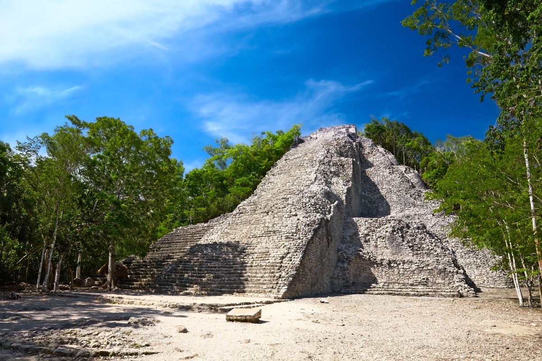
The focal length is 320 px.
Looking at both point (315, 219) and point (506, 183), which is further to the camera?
point (315, 219)

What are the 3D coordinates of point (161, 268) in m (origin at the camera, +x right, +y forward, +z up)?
(-5.14, 14.99, -4.10)

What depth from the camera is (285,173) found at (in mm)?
23266

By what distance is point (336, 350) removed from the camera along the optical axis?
15.6 feet

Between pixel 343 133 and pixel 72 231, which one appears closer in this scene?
pixel 72 231

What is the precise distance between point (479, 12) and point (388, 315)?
27.7 feet

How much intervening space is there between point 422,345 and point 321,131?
97.4 ft

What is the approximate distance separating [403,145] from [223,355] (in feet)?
117

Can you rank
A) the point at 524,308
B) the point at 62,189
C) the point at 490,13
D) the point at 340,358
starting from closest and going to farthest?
the point at 340,358 < the point at 490,13 < the point at 524,308 < the point at 62,189

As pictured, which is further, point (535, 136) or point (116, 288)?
point (116, 288)

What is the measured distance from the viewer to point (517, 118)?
6258mm

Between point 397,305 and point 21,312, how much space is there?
33.3ft

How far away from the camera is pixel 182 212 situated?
26.6 m

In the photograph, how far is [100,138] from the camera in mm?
15406

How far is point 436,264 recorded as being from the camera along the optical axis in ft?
43.7

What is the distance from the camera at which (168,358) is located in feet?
13.8

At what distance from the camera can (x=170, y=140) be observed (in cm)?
1667

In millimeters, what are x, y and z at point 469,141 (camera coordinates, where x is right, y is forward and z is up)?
(15719, 25469, 3065)

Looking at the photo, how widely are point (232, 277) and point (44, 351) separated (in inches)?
319

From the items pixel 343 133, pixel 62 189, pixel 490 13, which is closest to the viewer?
pixel 490 13

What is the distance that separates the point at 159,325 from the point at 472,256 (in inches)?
620

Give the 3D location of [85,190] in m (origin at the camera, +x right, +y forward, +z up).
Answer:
(-8.12, 14.06, -0.43)

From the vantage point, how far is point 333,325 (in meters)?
6.76
